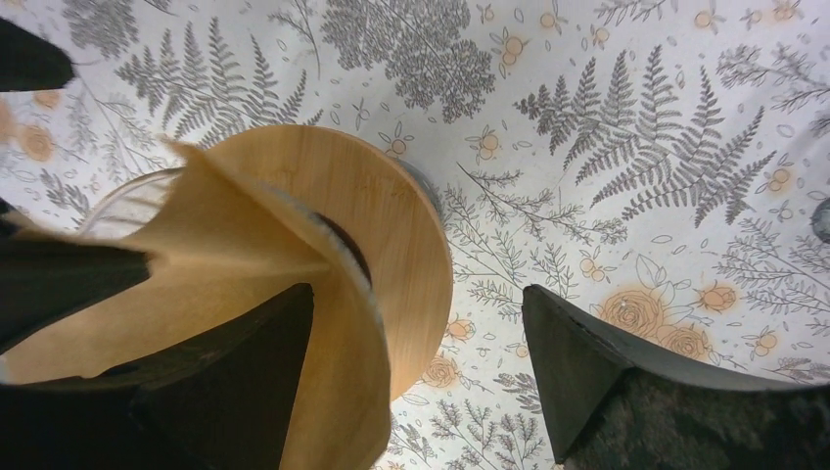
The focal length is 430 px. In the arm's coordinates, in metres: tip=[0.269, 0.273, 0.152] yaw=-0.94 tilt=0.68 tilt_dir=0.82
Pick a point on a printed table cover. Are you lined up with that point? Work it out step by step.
Printed table cover: at (609, 124)
Spot straight below the gripper: (419, 286)
Gap right in the picture: about 0.099 m
Gap up in the picture: about 0.064 m
Picture right, in the arm's axes = (cos(yaw), sin(yaw)) = (cos(-0.94), sin(-0.94)) = (0.590, -0.808)
Picture up, in the arm's axes = (-sin(yaw), cos(yaw)) = (0.808, 0.590)
Move = gap right * picture right + gap up * picture up = 0.099 * (0.590, -0.808) + 0.064 * (0.808, 0.590) = (0.110, -0.042) m
Goal = tip + move = (0.269, 0.273) + (0.110, -0.042) = (0.379, 0.231) m
Length of the move = sqrt(0.110^2 + (-0.042)^2) = 0.118 m
Lined up (within 0.02 m)? 0.118 >= 0.02, so no
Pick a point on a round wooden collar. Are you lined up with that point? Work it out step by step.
Round wooden collar: at (315, 162)
Spot straight below the gripper: (419, 286)
Gap right in the picture: about -0.036 m
Gap up in the picture: about 0.045 m
Picture right, in the arm's axes = (cos(yaw), sin(yaw)) = (cos(-0.94), sin(-0.94)) = (0.590, -0.808)
Picture up, in the arm's axes = (-sin(yaw), cos(yaw)) = (0.808, 0.590)
Move = gap right * picture right + gap up * picture up = -0.036 * (0.590, -0.808) + 0.045 * (0.808, 0.590) = (0.015, 0.056) m
Goal = tip + move = (0.269, 0.273) + (0.015, 0.056) = (0.284, 0.329) m
Length of the move = sqrt(0.015^2 + 0.056^2) = 0.058 m
Lined up (within 0.02 m)? 0.058 >= 0.02, so no
